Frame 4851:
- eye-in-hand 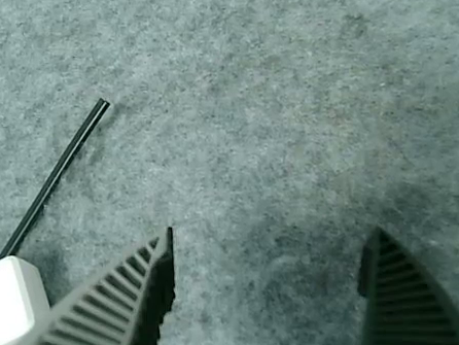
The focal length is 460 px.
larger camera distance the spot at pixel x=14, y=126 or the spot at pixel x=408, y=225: The spot at pixel x=14, y=126.
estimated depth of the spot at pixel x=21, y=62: 0.210 m.
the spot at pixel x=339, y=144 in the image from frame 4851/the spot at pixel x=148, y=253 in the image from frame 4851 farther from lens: The spot at pixel x=339, y=144 in the image from frame 4851.
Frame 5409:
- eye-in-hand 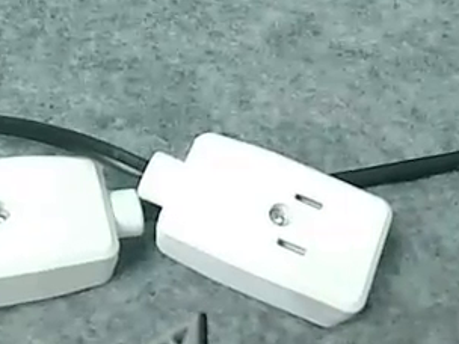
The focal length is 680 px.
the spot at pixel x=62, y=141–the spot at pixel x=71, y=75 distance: 0.021 m.
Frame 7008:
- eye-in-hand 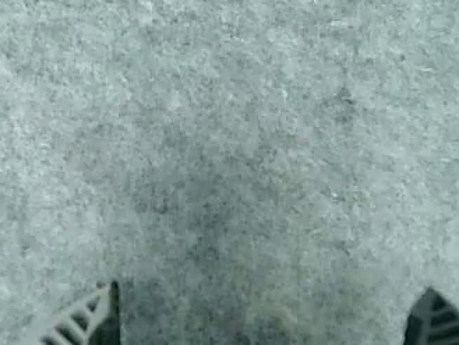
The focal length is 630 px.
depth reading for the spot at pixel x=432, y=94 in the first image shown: 0.158 m.
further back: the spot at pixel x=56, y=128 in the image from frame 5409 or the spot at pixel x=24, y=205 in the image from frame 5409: The spot at pixel x=56, y=128 in the image from frame 5409.
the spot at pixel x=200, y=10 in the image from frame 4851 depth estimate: 0.193 m.
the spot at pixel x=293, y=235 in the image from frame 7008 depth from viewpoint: 0.161 m.
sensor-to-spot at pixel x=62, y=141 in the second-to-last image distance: 0.160 m.
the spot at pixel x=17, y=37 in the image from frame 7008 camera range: 0.150 m.
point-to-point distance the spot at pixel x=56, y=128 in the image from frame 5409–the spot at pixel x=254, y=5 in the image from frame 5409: 0.061 m.
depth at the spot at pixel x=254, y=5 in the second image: 0.183 m.
